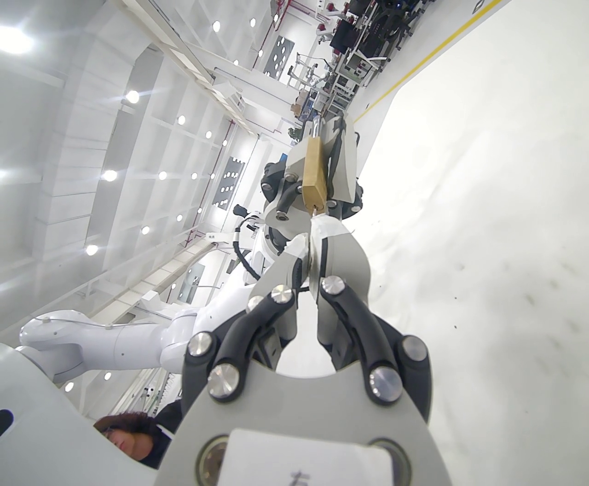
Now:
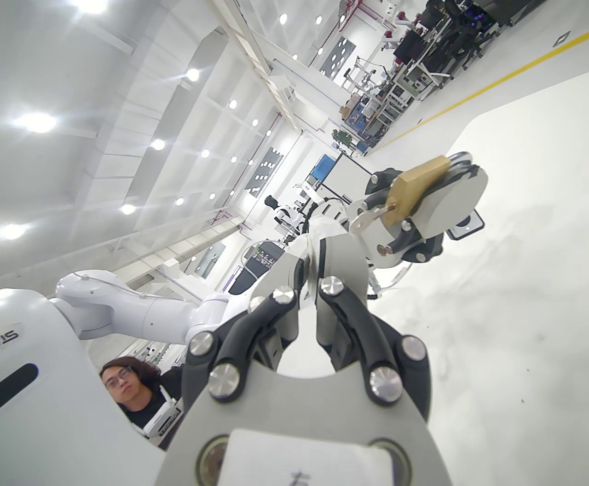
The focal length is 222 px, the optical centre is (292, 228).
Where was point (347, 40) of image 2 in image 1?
[284, 39]
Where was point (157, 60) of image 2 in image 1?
[92, 88]
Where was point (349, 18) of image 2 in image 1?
[283, 16]
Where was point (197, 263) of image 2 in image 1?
[178, 290]
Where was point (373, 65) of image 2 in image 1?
[314, 59]
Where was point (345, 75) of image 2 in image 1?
[289, 73]
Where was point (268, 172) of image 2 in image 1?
[232, 182]
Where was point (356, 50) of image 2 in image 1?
[295, 47]
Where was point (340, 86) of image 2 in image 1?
[287, 85]
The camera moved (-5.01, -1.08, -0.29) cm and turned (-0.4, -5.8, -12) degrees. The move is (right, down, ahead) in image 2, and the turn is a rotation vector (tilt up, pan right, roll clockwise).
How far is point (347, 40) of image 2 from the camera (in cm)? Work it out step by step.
Same point in image 1: (284, 39)
Lens distortion: too large to triangulate
Depth by eye ≈ 612.5 cm
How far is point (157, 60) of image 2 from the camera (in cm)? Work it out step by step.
Same point in image 1: (92, 88)
Lens distortion: too large to triangulate
Depth by eye ≈ 319.9 cm
